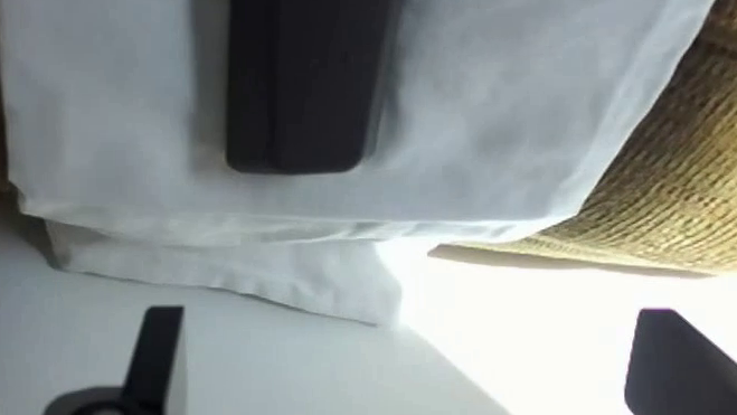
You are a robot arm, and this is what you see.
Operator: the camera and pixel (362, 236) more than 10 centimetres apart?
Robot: Yes.
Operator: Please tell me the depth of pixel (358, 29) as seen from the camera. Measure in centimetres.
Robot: 20.7 centimetres.
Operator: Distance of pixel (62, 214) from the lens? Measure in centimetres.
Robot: 25.0 centimetres.
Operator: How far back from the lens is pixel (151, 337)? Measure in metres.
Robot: 0.136 metres.
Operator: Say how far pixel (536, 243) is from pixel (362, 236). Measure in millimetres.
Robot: 75 millimetres.
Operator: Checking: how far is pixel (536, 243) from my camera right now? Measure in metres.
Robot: 0.318 metres.
